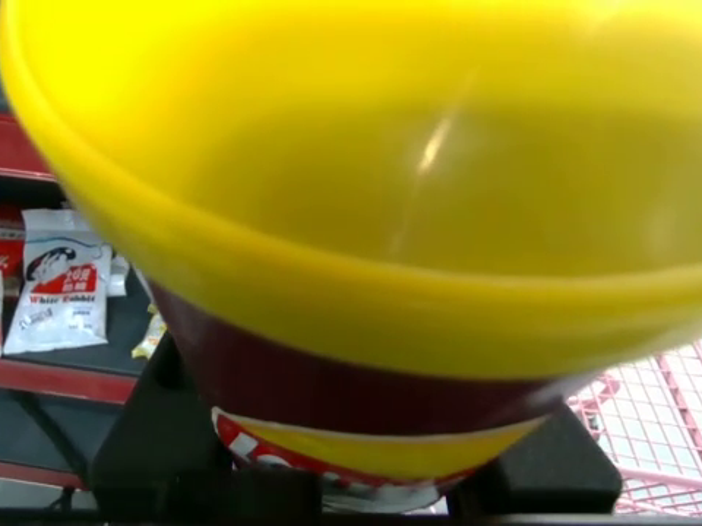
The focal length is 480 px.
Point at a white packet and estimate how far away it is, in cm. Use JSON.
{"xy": [59, 322], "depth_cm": 65.9}
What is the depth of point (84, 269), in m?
0.685
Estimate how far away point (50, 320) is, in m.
0.659
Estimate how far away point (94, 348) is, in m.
0.660
